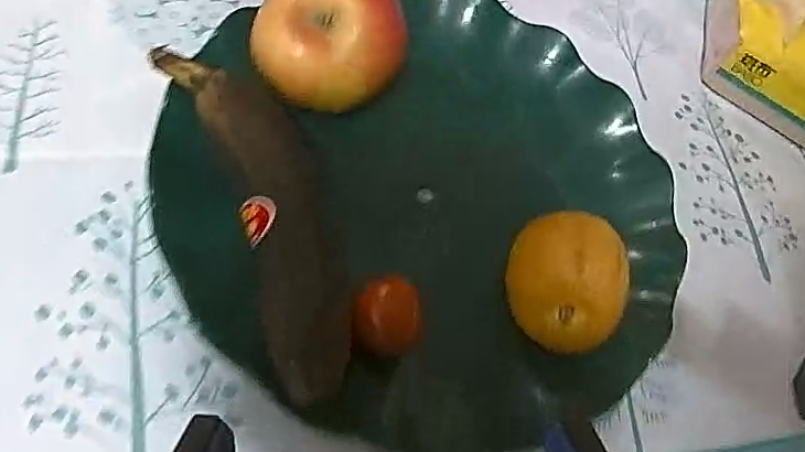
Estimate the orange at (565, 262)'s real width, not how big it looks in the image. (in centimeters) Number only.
4.9

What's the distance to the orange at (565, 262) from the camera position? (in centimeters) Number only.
24.8

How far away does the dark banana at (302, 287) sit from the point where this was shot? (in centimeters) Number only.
23.8

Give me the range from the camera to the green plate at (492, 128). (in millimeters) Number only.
328

